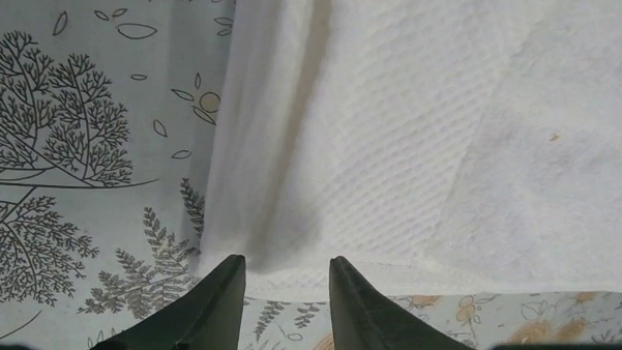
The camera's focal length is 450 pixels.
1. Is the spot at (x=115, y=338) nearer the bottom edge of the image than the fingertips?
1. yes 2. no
1
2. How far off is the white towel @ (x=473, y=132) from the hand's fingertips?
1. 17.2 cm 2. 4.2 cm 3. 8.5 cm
3
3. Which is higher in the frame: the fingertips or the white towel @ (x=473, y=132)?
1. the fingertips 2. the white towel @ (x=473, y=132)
2
